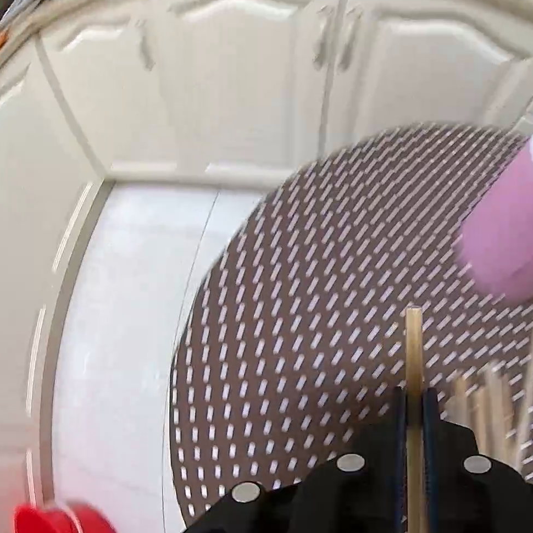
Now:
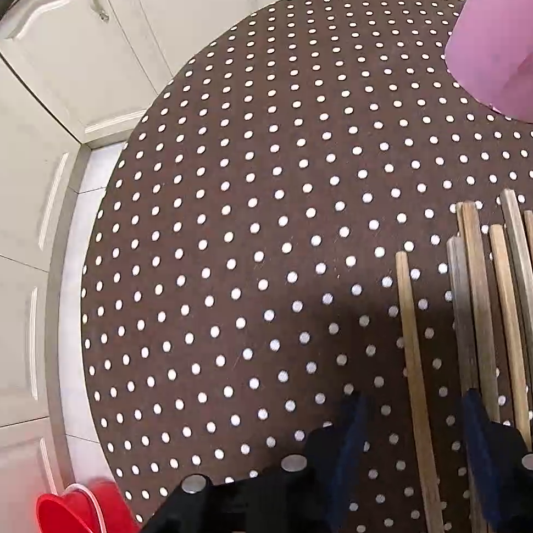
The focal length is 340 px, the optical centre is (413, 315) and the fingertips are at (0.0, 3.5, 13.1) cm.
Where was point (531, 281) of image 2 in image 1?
[497, 429]
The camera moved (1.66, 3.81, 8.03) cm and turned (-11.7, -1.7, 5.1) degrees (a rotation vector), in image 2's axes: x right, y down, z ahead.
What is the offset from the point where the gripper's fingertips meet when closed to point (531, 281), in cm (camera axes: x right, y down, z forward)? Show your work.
In image 1: (497, 429)
Lens distortion: too large to triangulate
Depth by eye ≈ 13.7 cm
Right of the camera ≈ 5.0 cm
Down from the camera ≈ -1.4 cm
From the fingertips = (right, down, depth) - fingertips = (5.0, -1.4, 13.7) - (0.0, 3.5, 13.1) = (5.0, -4.9, 0.6) cm
Would the fingertips close on that exact spot? no
